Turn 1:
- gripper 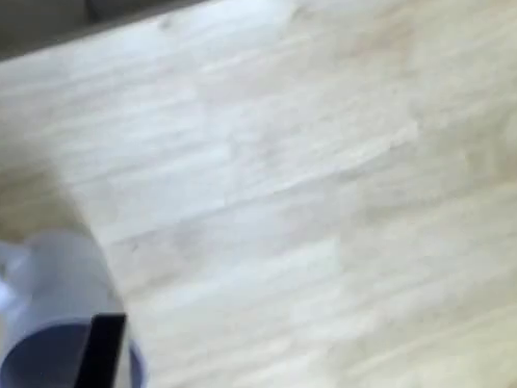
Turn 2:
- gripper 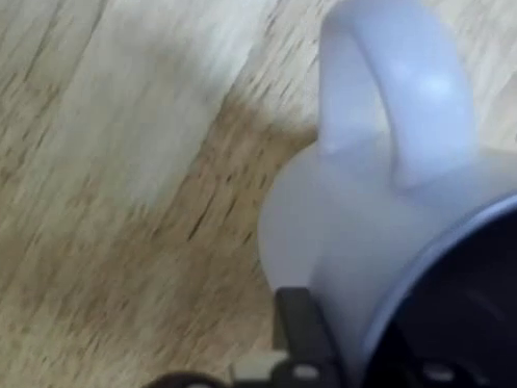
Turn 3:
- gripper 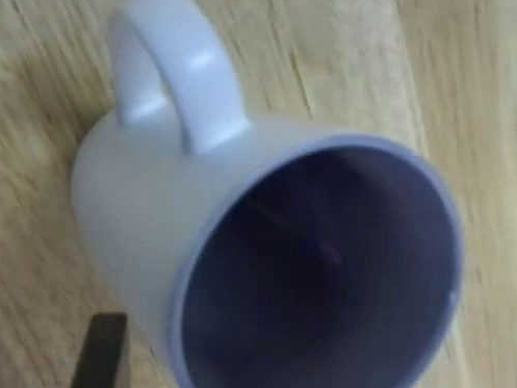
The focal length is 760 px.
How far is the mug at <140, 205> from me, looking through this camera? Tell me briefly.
20.7 cm or so.

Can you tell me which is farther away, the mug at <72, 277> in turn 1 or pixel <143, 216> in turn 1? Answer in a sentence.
Pixel <143, 216> in turn 1 is further.

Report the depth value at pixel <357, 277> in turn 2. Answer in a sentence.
It's about 15.0 cm away.

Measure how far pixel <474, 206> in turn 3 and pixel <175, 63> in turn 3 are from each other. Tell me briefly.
Roughly 24.6 cm.

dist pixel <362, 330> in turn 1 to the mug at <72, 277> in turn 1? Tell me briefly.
27.1 cm

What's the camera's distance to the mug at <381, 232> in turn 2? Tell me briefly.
Approximately 15.3 cm.

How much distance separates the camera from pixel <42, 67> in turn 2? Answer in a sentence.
The camera is 26.2 cm from pixel <42, 67> in turn 2.

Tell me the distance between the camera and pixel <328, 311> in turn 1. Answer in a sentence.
That's 59.6 cm.

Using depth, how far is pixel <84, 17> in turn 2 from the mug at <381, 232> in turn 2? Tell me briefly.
Approximately 15.3 cm.

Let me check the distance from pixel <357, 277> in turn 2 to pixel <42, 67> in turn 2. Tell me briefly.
Best guess: 15.8 cm.

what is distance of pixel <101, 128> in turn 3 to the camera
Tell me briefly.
26.6 cm or so.

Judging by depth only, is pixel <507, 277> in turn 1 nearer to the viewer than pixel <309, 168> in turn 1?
no

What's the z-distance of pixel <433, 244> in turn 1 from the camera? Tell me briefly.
Estimated at 59.7 cm.

